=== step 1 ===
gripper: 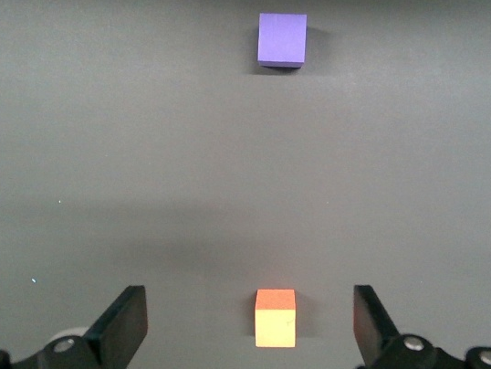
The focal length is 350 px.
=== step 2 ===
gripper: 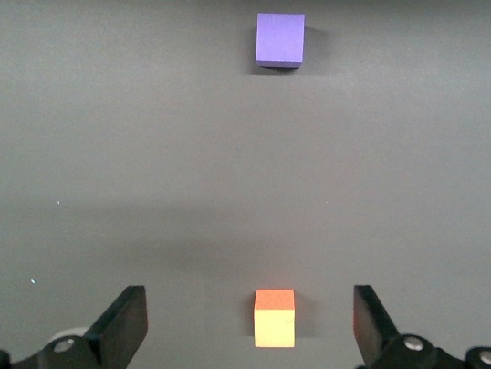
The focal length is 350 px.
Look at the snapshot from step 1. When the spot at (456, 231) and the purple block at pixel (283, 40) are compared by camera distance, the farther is the spot at (456, 231).
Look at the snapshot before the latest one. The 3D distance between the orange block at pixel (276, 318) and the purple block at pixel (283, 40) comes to 39.2 cm.
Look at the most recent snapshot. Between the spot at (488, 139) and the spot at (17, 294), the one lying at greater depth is the spot at (17, 294).
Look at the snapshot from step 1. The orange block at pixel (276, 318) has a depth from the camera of 52.7 cm.
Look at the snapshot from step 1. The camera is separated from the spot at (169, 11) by 50.9 cm.
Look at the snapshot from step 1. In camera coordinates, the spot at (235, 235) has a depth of 56.8 cm.
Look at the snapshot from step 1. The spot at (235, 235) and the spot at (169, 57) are 29.1 cm apart.
